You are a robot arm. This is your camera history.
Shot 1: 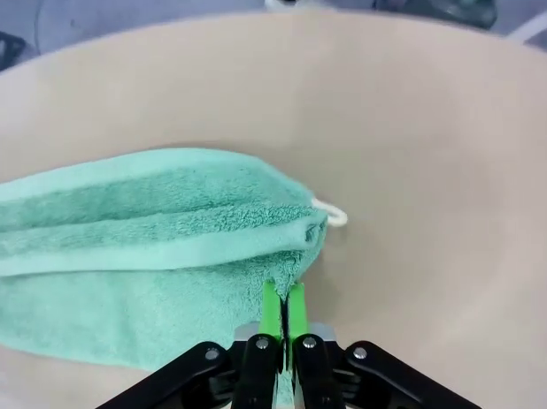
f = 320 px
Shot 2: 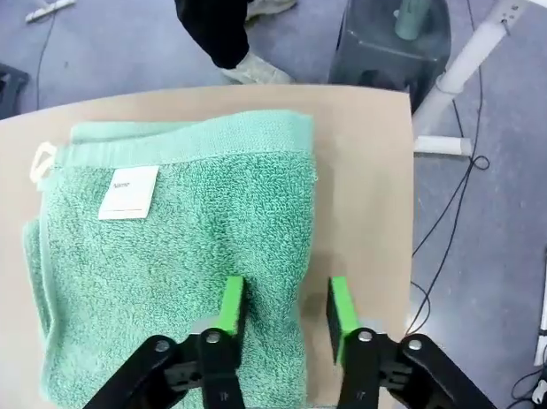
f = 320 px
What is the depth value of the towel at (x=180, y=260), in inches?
Around 5.8 inches
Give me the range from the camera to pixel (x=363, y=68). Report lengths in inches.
Around 29.3 inches
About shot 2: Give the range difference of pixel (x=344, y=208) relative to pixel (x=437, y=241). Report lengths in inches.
Around -32.2 inches
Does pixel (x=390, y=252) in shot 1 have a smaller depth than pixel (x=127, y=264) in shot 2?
No
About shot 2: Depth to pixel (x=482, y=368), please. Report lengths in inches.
Around 35.5 inches
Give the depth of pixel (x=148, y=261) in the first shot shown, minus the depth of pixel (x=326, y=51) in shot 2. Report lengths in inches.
-35.8 inches
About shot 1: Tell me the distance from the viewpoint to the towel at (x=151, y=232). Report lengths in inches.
Around 8.3 inches
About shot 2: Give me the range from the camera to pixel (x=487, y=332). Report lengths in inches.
Around 36.1 inches
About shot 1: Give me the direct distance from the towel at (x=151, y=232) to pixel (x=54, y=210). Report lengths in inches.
Around 3.7 inches
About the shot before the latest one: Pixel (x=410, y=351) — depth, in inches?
Around 9.4 inches
